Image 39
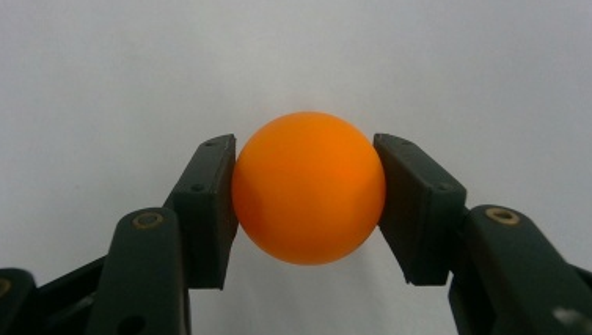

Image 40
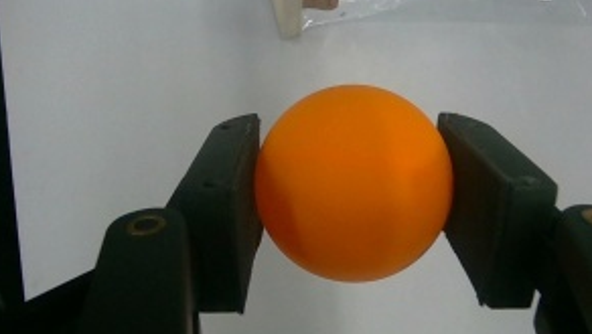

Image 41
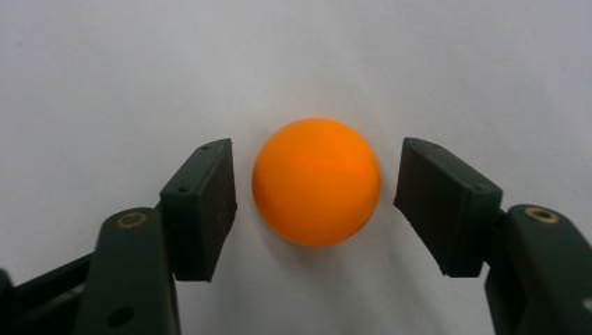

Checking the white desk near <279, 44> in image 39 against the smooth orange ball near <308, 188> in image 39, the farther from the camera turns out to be the white desk.
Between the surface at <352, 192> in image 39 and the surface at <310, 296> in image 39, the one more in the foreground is the surface at <352, 192> in image 39.
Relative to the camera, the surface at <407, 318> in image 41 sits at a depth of 11.4 cm.
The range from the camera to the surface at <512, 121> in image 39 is 14.3 cm.
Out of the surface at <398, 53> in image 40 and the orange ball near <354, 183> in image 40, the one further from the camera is the surface at <398, 53> in image 40.
